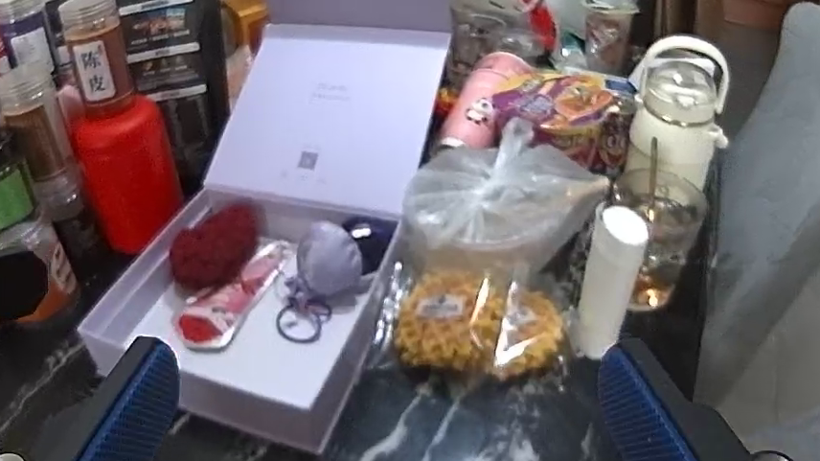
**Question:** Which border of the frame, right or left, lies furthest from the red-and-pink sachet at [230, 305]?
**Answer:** right

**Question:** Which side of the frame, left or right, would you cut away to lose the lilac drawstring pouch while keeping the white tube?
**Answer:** left

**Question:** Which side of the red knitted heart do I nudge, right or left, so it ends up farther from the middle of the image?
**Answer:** right

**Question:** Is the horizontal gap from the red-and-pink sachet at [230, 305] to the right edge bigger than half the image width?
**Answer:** yes

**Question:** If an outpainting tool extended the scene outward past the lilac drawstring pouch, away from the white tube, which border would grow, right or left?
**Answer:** left

